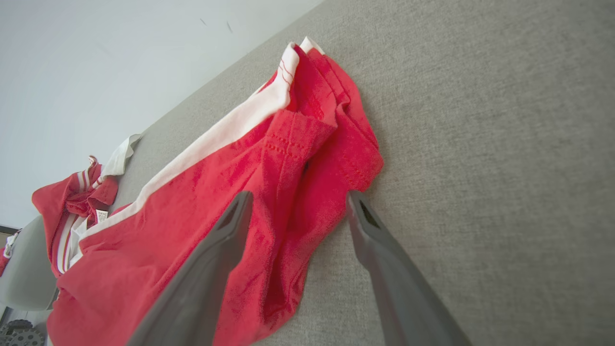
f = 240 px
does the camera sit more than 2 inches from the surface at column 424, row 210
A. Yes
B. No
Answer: A
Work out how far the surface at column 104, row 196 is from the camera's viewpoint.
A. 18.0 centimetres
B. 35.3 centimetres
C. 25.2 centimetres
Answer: B
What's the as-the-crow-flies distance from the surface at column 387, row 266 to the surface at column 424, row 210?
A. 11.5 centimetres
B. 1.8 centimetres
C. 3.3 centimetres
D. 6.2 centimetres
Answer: C
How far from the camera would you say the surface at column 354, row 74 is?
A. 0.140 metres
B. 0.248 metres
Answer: A
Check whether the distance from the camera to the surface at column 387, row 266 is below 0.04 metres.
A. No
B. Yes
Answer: A
